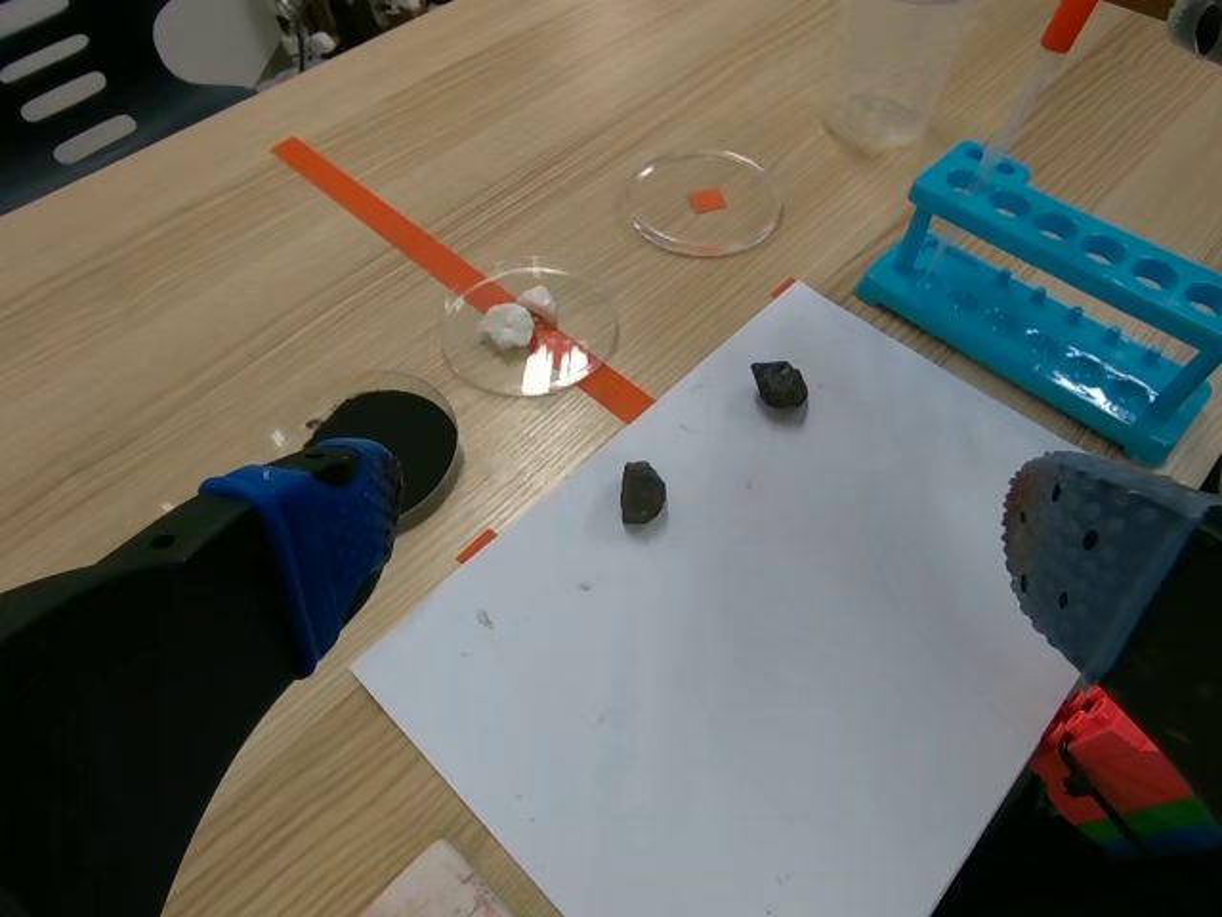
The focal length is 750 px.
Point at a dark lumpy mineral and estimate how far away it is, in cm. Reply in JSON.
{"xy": [642, 491], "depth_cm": 31.7}
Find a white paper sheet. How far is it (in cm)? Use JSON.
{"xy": [770, 702], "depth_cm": 28.4}
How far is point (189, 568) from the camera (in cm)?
7.4
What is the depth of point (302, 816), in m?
0.264
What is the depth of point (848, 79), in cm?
44.6
